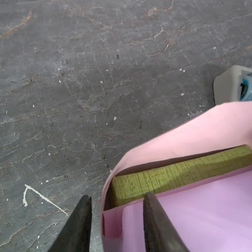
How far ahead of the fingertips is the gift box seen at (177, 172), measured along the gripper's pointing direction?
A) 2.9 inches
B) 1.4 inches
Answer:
B
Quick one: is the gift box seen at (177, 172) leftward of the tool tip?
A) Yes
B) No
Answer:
B
